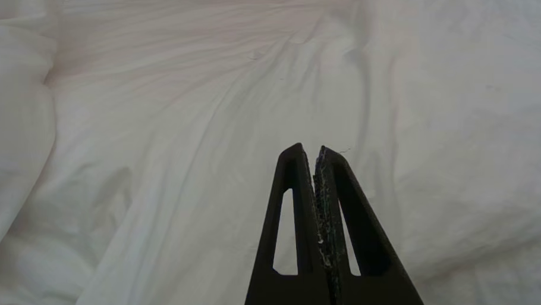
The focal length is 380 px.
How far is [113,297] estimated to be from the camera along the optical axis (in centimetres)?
28.0

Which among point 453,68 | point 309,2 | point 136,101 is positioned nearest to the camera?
point 453,68

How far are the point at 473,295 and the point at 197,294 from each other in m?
0.255

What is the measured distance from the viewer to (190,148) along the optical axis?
37.0cm

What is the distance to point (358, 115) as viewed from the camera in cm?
33.3

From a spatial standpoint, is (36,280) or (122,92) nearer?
(36,280)

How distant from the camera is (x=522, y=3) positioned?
1.314ft

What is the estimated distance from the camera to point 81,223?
36.9 centimetres

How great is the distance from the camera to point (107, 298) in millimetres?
280

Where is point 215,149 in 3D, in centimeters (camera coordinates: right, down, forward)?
(-5.0, -0.1, 35.8)

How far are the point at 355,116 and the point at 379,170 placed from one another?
2.11 inches

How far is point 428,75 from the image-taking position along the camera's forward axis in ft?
1.147

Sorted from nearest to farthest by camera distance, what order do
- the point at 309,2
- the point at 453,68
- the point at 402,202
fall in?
the point at 402,202 < the point at 453,68 < the point at 309,2

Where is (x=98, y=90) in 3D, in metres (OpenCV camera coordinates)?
(-0.192, -0.068, 0.445)

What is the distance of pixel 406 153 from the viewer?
31.2 cm

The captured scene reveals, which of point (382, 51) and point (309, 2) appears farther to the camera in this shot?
point (309, 2)

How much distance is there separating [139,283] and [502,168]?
30.7 cm

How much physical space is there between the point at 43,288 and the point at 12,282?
0.113ft

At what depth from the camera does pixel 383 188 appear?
30.5 cm

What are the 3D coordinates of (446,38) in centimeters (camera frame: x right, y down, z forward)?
(17.6, -11.3, 38.1)

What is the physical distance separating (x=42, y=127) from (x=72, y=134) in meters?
0.027

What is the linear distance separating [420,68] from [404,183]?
0.117 metres

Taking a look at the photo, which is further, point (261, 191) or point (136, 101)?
point (136, 101)
